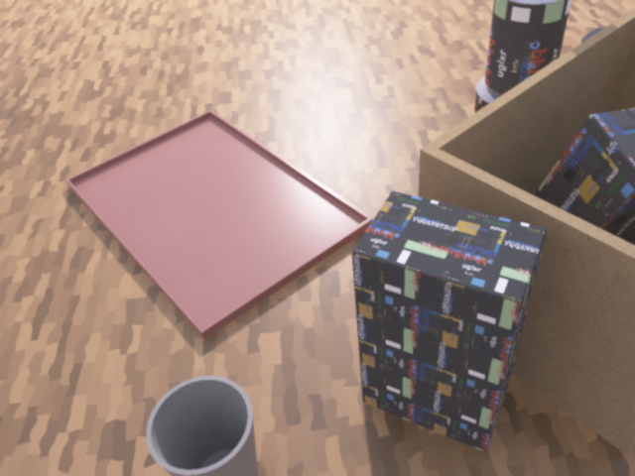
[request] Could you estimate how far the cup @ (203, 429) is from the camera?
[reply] ~41.8 centimetres
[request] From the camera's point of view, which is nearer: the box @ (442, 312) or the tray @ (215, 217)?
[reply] The box
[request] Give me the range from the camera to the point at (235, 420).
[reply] ~41.0 centimetres
